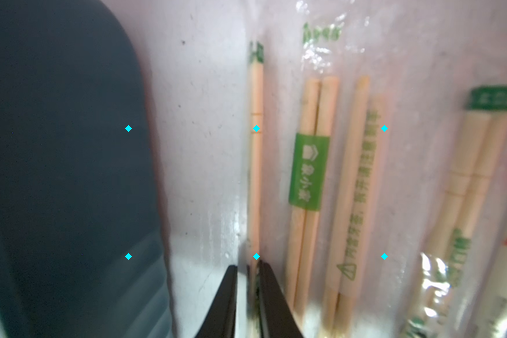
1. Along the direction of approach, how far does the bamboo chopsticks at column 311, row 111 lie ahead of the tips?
Roughly 0.4 inches
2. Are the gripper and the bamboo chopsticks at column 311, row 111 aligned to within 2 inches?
No
